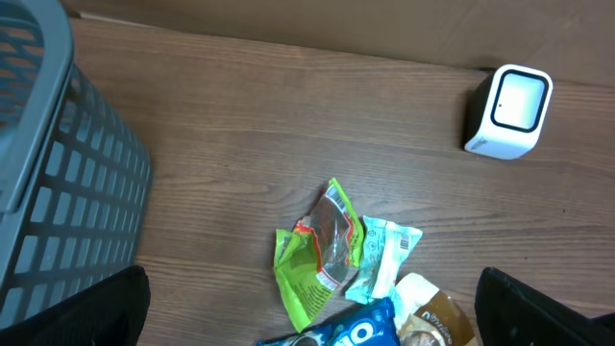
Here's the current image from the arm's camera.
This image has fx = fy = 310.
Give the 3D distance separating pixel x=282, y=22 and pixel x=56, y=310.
Measured point to point, pixel x=282, y=22 and pixel x=56, y=310 are 52.5 cm apart.
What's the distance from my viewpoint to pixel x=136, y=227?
The image puts pixel x=136, y=227 at a depth of 43.7 cm.
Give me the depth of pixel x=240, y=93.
From the lens, pixel x=240, y=93 is about 52.3 cm away.
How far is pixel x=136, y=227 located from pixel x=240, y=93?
Pixel x=136, y=227 and pixel x=240, y=93 sit about 26.0 cm from each other.
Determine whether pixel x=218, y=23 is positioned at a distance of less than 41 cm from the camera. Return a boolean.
False
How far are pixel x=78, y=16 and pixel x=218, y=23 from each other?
The straight-line distance between pixel x=78, y=16 and pixel x=218, y=23 is 25.6 cm.
